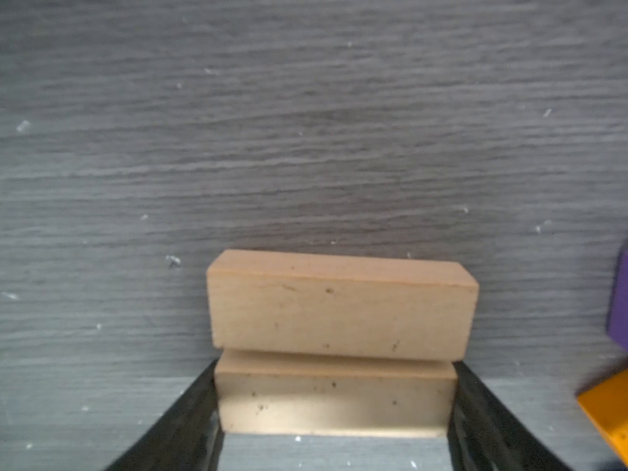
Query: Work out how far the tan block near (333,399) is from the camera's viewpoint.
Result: around 78 mm
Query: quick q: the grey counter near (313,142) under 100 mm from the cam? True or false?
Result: true
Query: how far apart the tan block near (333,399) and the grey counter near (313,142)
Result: around 70 mm
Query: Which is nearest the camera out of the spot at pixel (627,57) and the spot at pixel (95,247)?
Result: the spot at pixel (627,57)
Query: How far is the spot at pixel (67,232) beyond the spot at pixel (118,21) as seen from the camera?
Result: around 20 mm
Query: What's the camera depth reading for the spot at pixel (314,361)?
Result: around 78 mm
